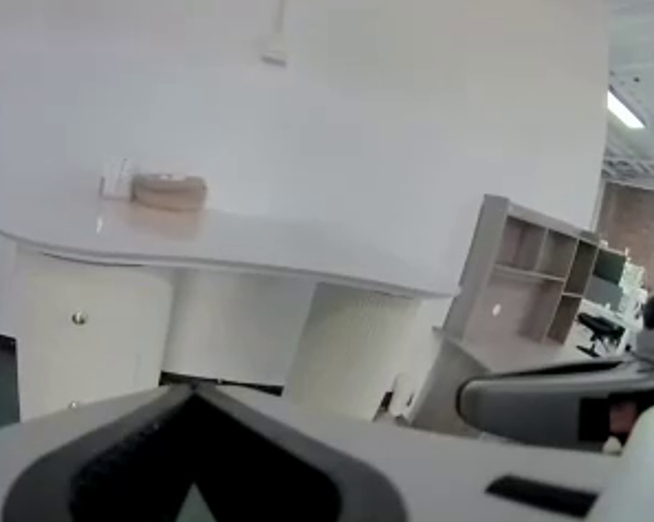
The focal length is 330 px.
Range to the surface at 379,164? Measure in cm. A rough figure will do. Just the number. 123
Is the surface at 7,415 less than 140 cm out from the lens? yes
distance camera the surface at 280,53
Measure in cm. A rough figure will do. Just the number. 98
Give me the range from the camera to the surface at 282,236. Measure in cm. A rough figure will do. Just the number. 90
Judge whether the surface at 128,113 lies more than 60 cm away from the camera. yes
